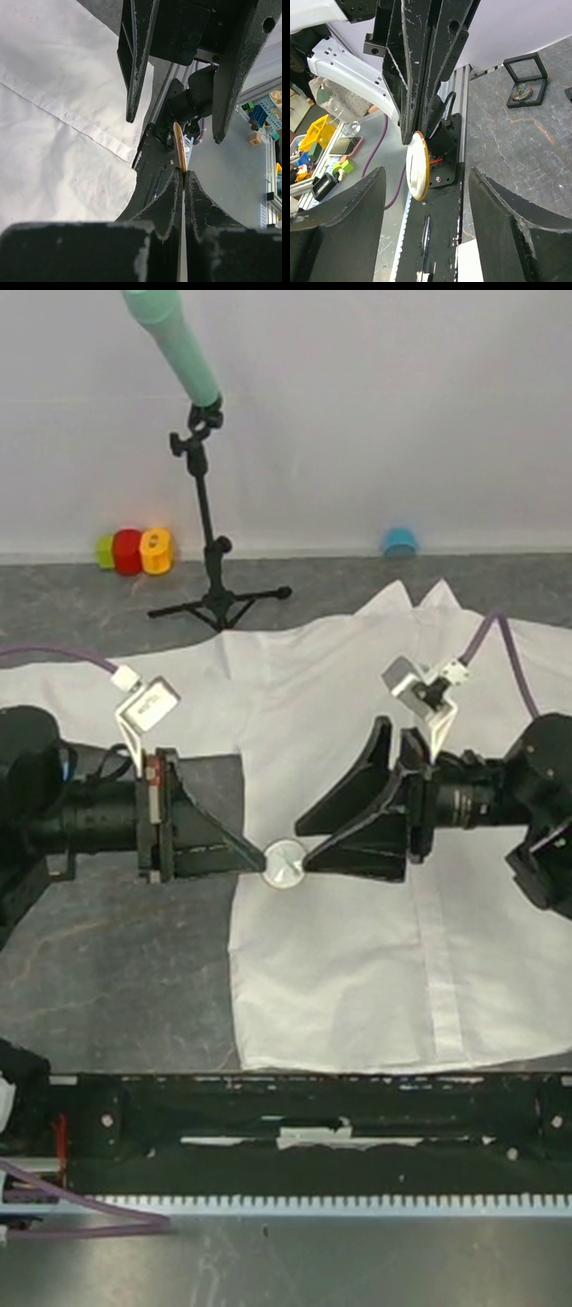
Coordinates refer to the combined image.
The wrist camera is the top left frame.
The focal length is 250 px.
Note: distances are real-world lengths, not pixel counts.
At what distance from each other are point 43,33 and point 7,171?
233 mm

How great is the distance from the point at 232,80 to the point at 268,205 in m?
0.764

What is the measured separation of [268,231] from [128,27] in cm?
18.1

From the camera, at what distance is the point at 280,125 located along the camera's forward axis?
0.966 m

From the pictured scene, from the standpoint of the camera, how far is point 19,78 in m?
0.391

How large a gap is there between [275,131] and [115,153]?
790 mm

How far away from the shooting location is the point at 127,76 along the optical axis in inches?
7.19

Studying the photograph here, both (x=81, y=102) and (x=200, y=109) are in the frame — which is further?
(x=200, y=109)

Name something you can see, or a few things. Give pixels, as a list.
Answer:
- disc (179, 154)

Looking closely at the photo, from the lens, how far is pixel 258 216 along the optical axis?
0.711 m

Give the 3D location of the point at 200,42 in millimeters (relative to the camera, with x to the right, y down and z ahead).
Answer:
(47, -79, 196)

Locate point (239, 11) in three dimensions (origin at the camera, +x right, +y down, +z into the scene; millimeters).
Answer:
(70, -92, 171)

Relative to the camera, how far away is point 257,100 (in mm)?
893

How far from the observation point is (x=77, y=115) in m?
0.432

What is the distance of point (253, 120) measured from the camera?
883mm

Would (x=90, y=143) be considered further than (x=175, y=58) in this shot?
Yes

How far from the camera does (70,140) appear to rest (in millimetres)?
407

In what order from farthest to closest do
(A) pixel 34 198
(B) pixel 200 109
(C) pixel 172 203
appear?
(B) pixel 200 109
(A) pixel 34 198
(C) pixel 172 203
